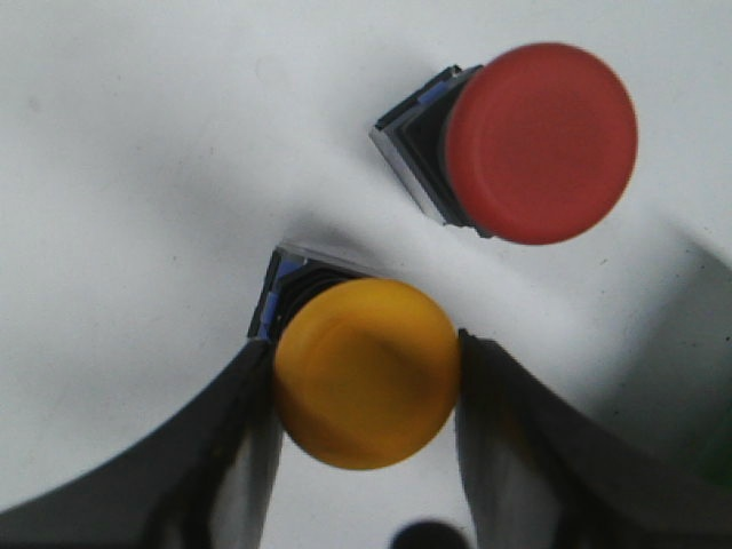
Question: Would a left-to-right scan of this photo reach the yellow button at 367,359 before the red button at 542,136? Answer in JSON.
Answer: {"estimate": "yes"}

Question: To slide the red button at 542,136 toward the centre of the photo, which side of it should I push, right or left? Answer in JSON.
Answer: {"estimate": "right"}

